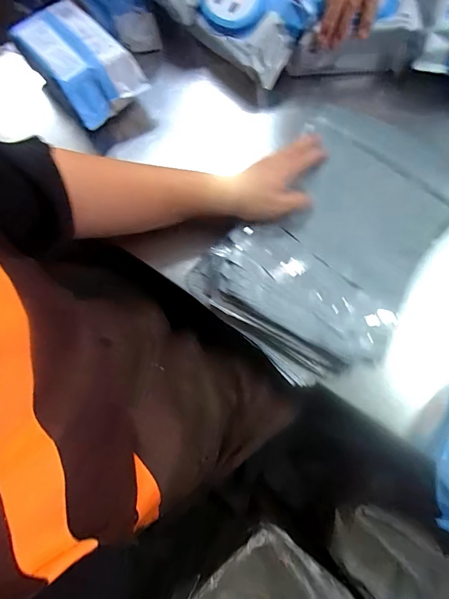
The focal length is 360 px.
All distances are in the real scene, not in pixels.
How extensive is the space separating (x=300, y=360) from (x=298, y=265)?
0.111 metres

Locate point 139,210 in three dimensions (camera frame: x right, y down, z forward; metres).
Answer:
(-0.099, -0.105, 0.417)

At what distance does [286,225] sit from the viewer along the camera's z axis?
44.2 cm

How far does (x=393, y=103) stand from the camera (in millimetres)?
559

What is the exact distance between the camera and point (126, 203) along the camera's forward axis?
1.343ft

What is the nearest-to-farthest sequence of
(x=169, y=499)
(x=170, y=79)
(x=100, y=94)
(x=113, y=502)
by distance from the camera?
(x=113, y=502) < (x=169, y=499) < (x=100, y=94) < (x=170, y=79)

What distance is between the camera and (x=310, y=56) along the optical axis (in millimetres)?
503

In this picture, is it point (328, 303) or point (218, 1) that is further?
point (218, 1)

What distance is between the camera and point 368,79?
0.541 meters

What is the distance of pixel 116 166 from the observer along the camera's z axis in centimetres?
39.3

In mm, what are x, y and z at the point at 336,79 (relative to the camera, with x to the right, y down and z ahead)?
(173, -341, 547)

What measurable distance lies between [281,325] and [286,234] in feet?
0.380

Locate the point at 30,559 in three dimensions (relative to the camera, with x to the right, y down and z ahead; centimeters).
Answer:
(-10.2, 13.7, 19.1)

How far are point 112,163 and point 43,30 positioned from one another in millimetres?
236

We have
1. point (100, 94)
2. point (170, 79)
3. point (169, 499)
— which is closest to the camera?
point (169, 499)

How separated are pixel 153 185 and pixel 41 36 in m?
0.267

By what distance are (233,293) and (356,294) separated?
142 millimetres

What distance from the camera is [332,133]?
486 mm

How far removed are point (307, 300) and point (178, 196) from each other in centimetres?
19.1

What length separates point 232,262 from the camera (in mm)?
417

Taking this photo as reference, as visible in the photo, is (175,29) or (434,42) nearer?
(434,42)

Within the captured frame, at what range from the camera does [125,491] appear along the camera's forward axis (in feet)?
1.048

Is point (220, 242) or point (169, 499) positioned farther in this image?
point (220, 242)
